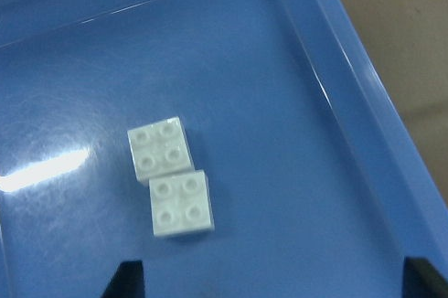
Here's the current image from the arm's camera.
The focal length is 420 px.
Measured from the camera, the block near [179, 197] is 0.238 m away.
Aligning the fingers with the block near [179, 197], as seen in the wrist camera, takes a vertical move of 0.005 m up.
With respect to the gripper tips, the lateral displacement of the block near [179, 197] is 0.046 m left.
